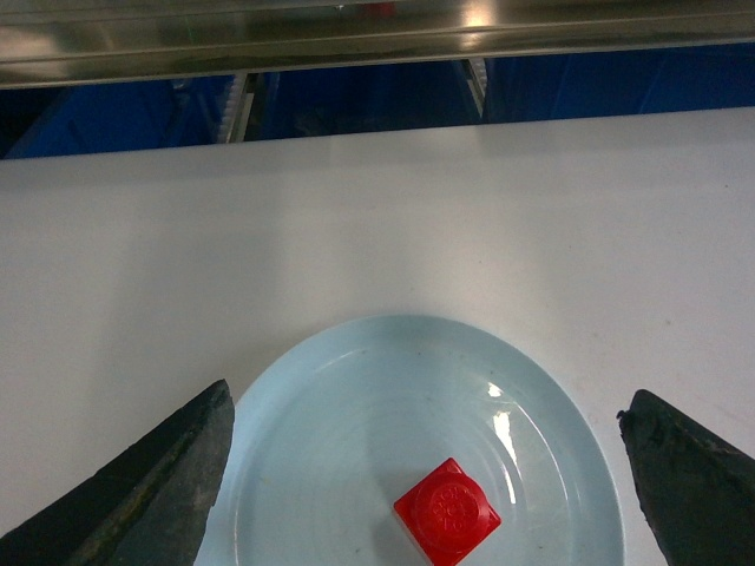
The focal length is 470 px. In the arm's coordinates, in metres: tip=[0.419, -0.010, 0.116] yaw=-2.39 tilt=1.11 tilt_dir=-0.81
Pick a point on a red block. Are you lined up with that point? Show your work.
Red block: pixel (448, 511)
Going straight down, the gripper lands at: (418, 487)
Error right in the picture ≈ 0.010 m
Error up in the picture ≈ -0.010 m
Picture right, in the arm's axes = (cos(yaw), sin(yaw)) = (cos(-2.39), sin(-2.39)) = (-0.731, -0.683)
Picture up, in the arm's axes = (-sin(yaw), cos(yaw)) = (0.683, -0.731)
Move = error right × picture right + error up × picture up = 0.010 × (-0.731, -0.683) + (-0.010) × (0.683, -0.731) = (-0.014, 0.000) m
Goal = tip + move = (0.419, -0.010) + (-0.014, 0.000) = (0.405, -0.010) m
Length of the move = √((-0.014)² + 0.000²) = 0.014 m
Lined up (within 0.02 m)? 0.014 < 0.02, so yes
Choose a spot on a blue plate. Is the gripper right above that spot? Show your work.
Blue plate: pixel (308, 473)
Going straight down, the gripper lands at: (418, 487)
Error right in the picture ≈ -0.050 m
Error up in the picture ≈ 0.014 m
Picture right, in the arm's axes = (cos(yaw), sin(yaw)) = (cos(-2.39), sin(-2.39)) = (-0.731, -0.683)
Picture up, in the arm's axes = (-sin(yaw), cos(yaw)) = (0.683, -0.731)
Move = error right × picture right + error up × picture up = -0.050 × (-0.731, -0.683) + 0.014 × (0.683, -0.731) = (0.046, 0.024) m
Goal = tip + move = (0.419, -0.010) + (0.046, 0.024) = (0.465, 0.014) m
Length of the move = √(0.046² + 0.024²) = 0.052 m
Lined up (within 0.02 m)? 0.052 ≥ 0.02, so no
